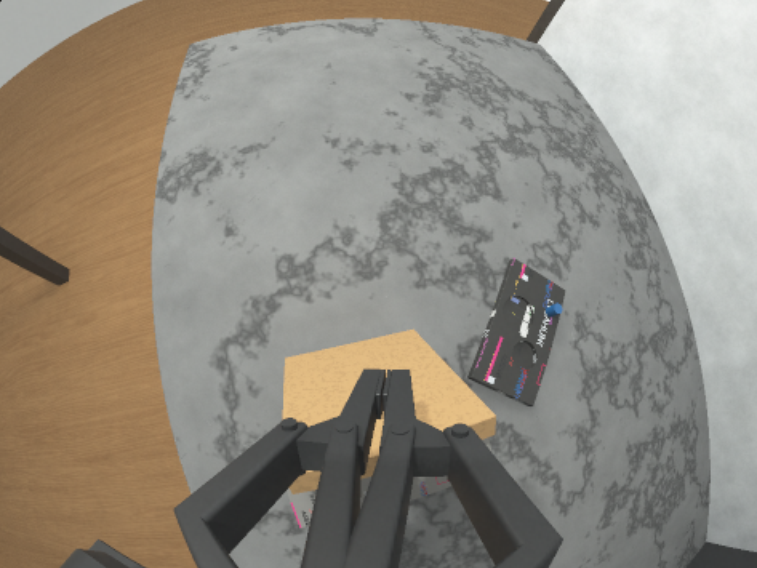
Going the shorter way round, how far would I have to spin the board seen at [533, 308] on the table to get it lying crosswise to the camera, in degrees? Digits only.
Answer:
64
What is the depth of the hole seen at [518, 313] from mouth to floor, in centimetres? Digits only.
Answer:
0.4
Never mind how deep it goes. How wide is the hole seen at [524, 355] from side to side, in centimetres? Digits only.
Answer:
2.9
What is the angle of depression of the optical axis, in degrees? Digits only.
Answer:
70
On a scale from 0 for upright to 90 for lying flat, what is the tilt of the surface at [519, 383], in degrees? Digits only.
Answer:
90
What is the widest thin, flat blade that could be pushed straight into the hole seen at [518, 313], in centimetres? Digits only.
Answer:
3.6
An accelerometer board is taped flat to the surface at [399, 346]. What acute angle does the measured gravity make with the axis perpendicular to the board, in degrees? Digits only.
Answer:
58
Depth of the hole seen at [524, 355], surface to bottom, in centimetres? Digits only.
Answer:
0.5
